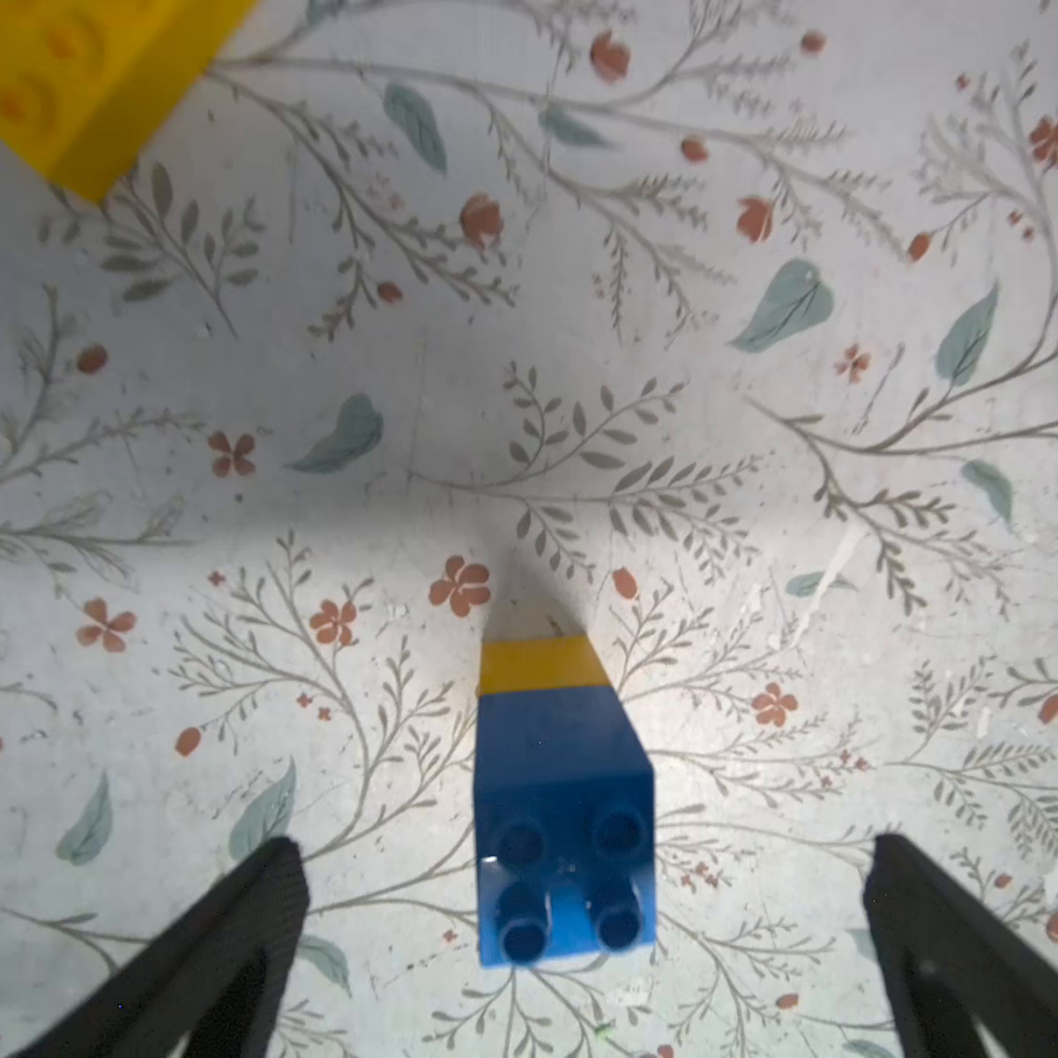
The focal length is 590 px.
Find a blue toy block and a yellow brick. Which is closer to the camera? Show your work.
Blue toy block: pixel (567, 897), depth ≈ 10.1 cm
Yellow brick: pixel (73, 75), depth ≈ 12.6 cm
Depths: 10.1 < 12.6
Closer: blue toy block
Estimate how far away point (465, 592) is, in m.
0.170
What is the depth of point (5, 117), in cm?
12.5
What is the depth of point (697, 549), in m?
0.179
